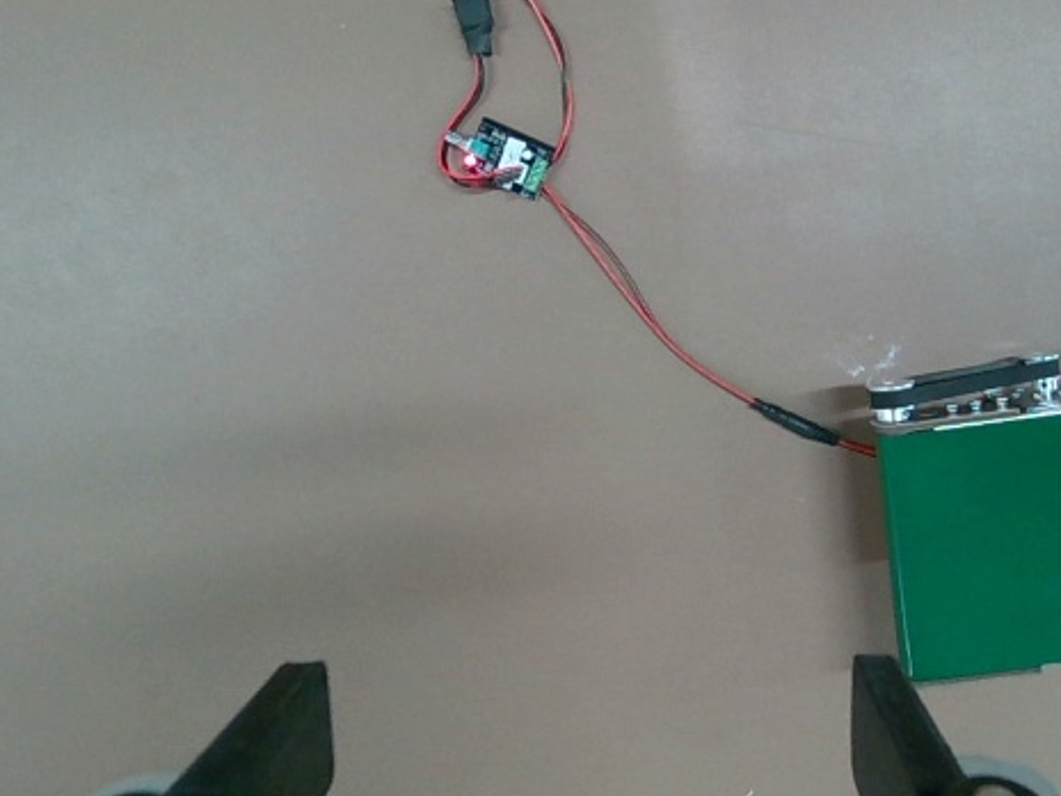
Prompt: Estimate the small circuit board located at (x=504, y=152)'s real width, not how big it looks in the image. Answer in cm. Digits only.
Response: 4.8

